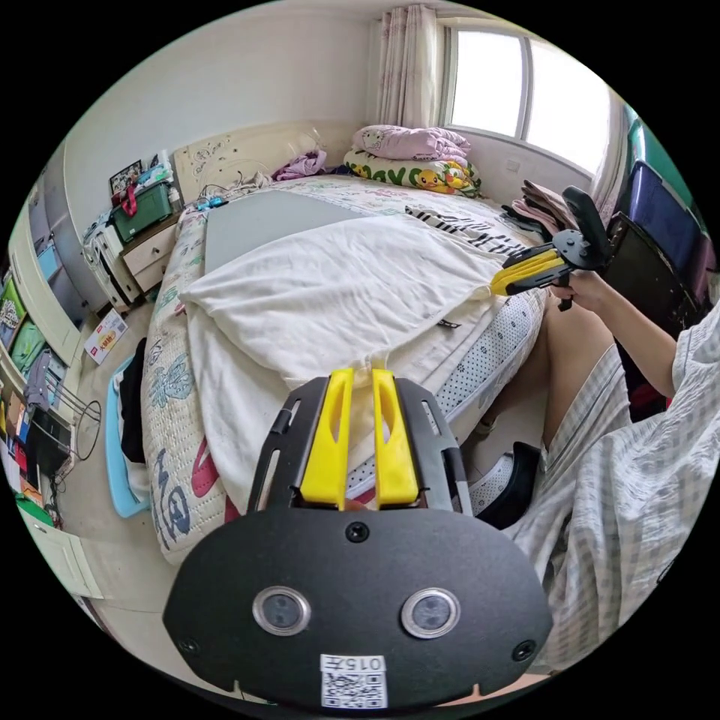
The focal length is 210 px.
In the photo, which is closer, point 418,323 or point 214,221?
point 418,323

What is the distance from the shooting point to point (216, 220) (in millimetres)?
621

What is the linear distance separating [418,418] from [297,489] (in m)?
0.056

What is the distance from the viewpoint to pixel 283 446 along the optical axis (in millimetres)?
74

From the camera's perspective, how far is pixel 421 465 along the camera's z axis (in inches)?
2.68

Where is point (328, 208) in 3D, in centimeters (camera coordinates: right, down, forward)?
(-10.7, -49.0, 54.3)

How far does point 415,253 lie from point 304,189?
41.69 inches

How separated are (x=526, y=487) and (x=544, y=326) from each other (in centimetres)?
32.7

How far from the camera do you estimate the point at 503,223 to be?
631 millimetres

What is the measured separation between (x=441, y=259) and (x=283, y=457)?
377mm

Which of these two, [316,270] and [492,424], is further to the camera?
[492,424]

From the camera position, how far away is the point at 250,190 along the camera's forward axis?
103.3 centimetres

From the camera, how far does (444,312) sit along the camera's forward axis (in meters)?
0.236

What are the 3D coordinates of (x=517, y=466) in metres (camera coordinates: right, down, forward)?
(0.293, 0.188, 0.306)

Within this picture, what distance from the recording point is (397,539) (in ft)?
0.141

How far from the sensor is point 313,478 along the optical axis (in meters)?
0.065

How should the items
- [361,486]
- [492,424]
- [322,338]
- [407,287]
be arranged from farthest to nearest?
1. [492,424]
2. [407,287]
3. [322,338]
4. [361,486]

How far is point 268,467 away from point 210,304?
263 mm

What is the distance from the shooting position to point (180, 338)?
236mm

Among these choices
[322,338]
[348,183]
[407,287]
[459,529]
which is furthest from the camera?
[348,183]

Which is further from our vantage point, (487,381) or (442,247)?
(442,247)

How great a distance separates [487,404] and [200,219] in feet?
4.578

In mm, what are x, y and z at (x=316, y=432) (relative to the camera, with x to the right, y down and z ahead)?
(-19, 27, 81)
